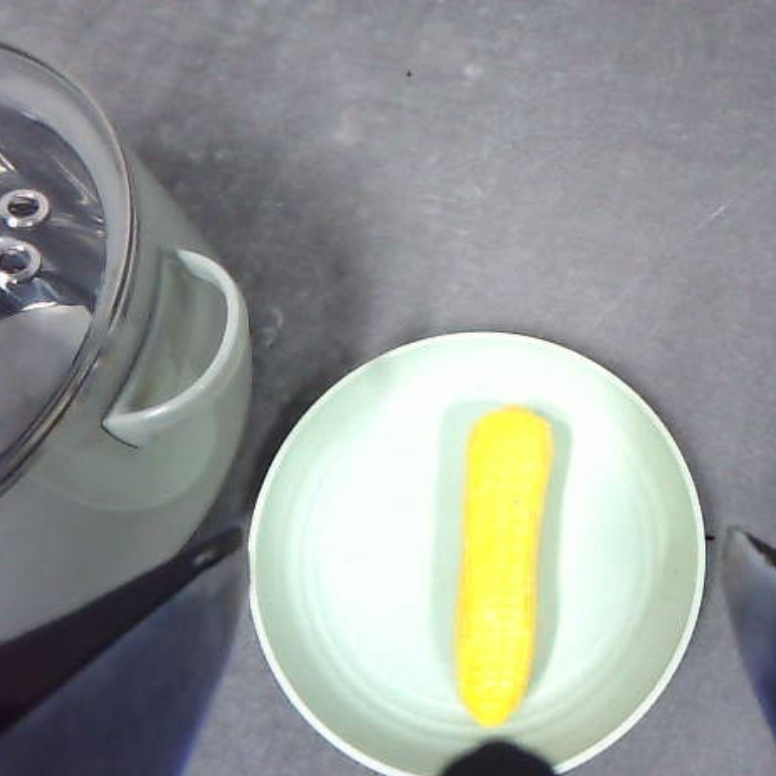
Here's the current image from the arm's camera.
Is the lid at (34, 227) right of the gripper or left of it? left
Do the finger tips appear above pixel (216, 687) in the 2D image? yes
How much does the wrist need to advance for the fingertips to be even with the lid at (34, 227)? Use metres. 0.246 m
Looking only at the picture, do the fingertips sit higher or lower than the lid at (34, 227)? lower
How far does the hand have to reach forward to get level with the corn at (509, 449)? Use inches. 7.5 in
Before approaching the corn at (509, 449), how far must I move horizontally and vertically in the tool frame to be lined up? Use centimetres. 1.1 cm to the right, 6.9 cm down
